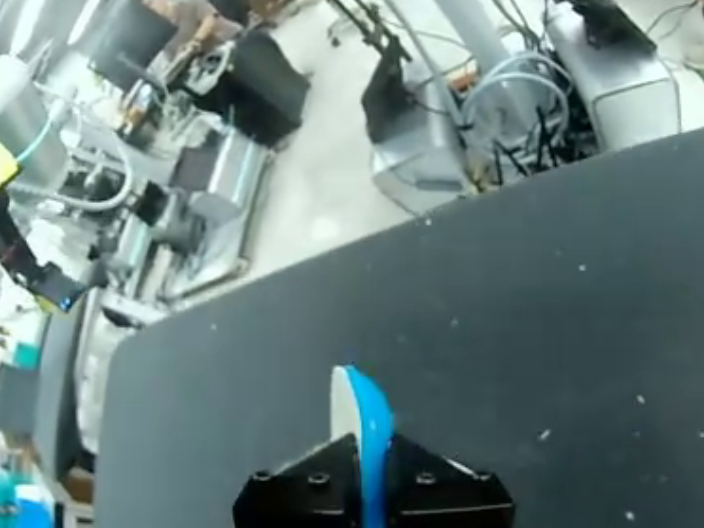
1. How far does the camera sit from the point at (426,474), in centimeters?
Approximately 8.4 cm.
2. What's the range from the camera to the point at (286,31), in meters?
Roughly 3.304 m.
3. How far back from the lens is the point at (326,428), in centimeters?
About 22.3 cm.
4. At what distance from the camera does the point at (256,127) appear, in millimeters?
About 2087 mm.
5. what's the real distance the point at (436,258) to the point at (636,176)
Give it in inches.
Estimated: 4.8 in.
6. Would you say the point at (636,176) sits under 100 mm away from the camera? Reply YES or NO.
NO
